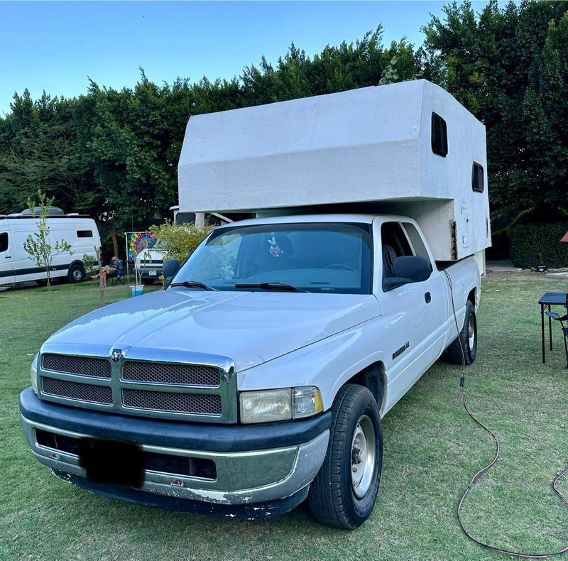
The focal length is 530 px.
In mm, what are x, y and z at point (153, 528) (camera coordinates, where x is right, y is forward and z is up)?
(-795, 3197, -1506)

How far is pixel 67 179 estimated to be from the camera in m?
26.1

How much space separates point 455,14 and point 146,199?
1405 centimetres

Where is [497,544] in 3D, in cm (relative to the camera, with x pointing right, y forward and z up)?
(118, 291, -146)

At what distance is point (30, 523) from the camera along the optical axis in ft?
10.7

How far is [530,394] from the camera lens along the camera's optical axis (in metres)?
5.38

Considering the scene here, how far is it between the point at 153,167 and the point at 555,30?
49.1 feet

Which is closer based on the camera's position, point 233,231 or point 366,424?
point 366,424

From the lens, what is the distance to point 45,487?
3.75 m

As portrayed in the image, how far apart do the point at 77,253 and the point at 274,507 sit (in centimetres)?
2117

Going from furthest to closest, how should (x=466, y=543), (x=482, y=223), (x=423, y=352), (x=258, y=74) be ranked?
(x=258, y=74) > (x=482, y=223) > (x=423, y=352) > (x=466, y=543)

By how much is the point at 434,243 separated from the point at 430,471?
2.78 m

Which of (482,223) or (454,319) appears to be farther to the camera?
(482,223)

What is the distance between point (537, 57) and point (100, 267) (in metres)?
14.9

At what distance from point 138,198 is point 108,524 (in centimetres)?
2077

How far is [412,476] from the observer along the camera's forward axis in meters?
3.72

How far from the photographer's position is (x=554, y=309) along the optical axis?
1030 centimetres

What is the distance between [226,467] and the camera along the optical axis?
2.53m

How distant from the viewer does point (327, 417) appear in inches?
109

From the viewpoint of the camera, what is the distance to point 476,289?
7.14 m

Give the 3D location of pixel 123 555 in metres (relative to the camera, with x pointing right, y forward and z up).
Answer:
(-0.90, 2.94, -1.53)

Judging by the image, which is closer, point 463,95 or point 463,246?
point 463,246

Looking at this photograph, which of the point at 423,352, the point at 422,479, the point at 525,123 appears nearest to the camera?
the point at 422,479
